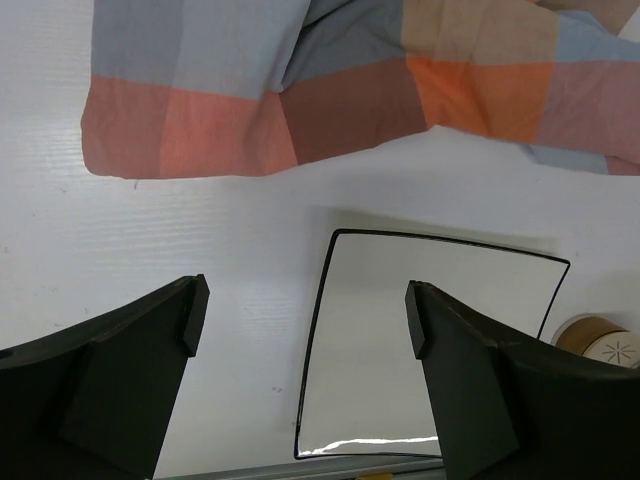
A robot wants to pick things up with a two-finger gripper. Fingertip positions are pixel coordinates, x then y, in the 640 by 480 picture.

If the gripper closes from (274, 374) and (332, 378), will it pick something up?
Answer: Yes

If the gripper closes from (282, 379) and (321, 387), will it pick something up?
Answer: Yes

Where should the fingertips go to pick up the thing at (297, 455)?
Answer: [[278, 366], [330, 369]]

